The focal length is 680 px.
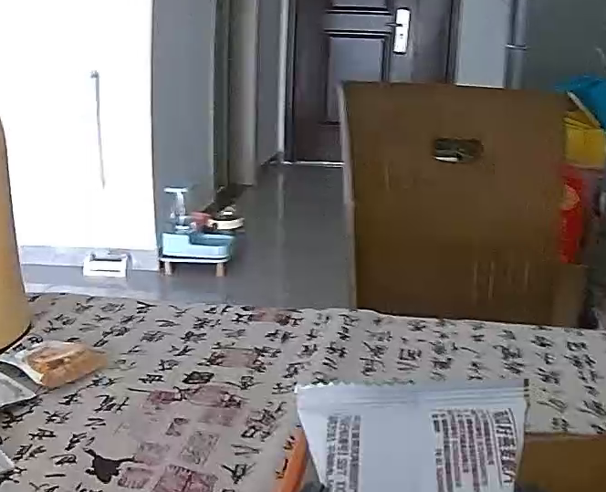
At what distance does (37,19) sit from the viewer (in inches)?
102.76

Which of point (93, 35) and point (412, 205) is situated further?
point (93, 35)

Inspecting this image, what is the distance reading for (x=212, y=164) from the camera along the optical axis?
3539 mm

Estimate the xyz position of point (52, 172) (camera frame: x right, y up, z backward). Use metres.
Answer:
(-1.088, 0.336, -2.809)

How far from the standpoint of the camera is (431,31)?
445.3cm

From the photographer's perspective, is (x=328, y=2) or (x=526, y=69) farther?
(x=328, y=2)

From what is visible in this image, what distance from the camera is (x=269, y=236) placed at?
3232 millimetres

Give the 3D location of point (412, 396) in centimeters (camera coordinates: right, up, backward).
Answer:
(2.2, -3.0, -13.3)

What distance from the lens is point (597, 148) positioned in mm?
2343

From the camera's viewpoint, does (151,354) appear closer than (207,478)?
No

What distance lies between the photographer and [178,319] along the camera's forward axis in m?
0.619

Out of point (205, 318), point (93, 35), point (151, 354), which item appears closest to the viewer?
point (151, 354)

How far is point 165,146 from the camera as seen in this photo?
286.5cm

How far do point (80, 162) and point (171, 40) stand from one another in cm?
62.9

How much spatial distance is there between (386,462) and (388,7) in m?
4.674

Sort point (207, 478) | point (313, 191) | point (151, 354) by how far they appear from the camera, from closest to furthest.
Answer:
point (207, 478), point (151, 354), point (313, 191)

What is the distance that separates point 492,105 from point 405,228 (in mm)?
261

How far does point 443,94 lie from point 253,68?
9.682 feet

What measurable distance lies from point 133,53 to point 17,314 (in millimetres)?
2225

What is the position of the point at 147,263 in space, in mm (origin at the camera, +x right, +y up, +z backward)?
(-664, -62, -2859)

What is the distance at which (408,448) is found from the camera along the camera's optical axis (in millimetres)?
129

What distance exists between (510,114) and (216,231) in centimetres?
195.1

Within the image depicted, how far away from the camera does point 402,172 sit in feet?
3.591
